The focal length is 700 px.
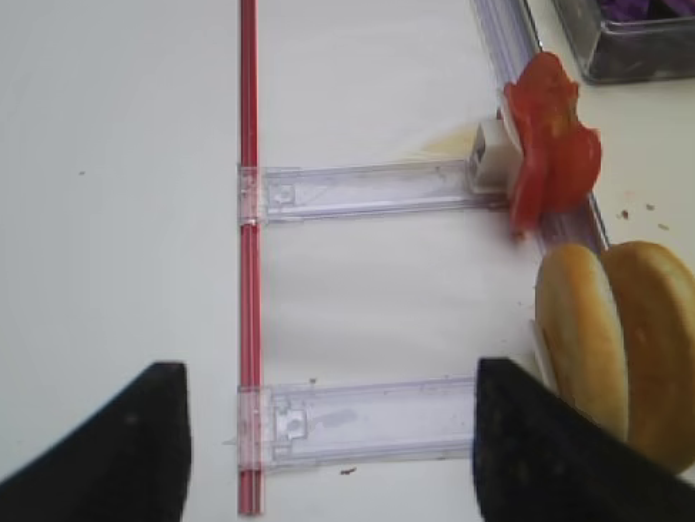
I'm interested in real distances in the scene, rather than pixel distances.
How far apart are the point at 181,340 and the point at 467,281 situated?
0.499ft

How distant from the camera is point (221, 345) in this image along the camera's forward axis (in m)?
0.354

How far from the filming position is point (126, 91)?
447 mm

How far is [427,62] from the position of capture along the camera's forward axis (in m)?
0.459

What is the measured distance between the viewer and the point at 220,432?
33.1cm

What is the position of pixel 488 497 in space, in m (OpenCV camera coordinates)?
(0.022, 0.037, 0.112)

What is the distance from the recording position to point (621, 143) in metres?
0.421

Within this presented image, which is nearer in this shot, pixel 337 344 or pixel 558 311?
pixel 558 311

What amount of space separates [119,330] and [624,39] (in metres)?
0.332

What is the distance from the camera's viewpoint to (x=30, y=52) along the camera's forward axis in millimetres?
468

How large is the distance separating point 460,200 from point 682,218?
0.396 ft

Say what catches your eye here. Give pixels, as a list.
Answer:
- bun halves (628, 352)

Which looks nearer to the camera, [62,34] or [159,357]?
[159,357]

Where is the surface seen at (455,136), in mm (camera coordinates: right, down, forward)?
(66, -76, 426)

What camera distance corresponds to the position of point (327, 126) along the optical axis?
16.98 inches

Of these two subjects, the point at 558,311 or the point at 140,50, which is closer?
the point at 558,311

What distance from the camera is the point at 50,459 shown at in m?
0.084

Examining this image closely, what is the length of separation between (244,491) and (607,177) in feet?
0.866
